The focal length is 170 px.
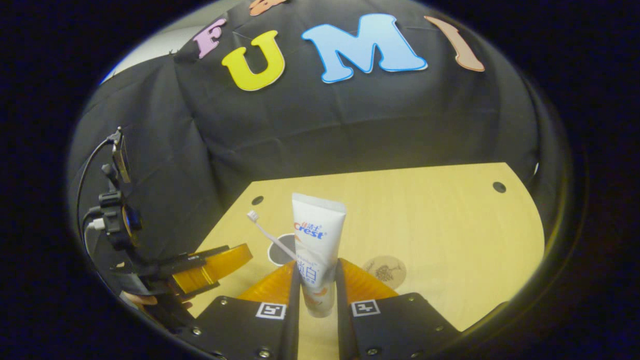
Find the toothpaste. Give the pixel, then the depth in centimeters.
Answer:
(316, 245), 10.1 centimeters

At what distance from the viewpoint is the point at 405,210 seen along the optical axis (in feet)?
1.236

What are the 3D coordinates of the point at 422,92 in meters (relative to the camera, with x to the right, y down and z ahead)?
(0.318, -0.313, 0.376)

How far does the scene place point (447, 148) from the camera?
44.6 centimetres

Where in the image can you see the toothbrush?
[270, 234]

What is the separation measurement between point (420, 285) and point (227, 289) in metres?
0.441

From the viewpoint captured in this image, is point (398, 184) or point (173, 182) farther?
point (173, 182)

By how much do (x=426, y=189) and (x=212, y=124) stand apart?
1.043 m

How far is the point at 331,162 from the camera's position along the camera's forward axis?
2.216ft

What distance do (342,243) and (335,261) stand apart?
0.854 ft

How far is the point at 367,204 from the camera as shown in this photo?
442 mm

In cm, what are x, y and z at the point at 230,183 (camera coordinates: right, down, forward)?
(-55.2, 1.7, 92.5)

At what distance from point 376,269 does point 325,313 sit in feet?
0.582

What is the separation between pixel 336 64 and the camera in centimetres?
43.5

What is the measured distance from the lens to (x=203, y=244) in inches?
17.76

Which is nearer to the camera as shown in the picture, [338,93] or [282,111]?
[338,93]

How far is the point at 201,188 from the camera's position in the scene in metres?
0.809

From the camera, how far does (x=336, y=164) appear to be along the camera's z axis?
67.3cm

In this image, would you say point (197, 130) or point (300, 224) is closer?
point (300, 224)
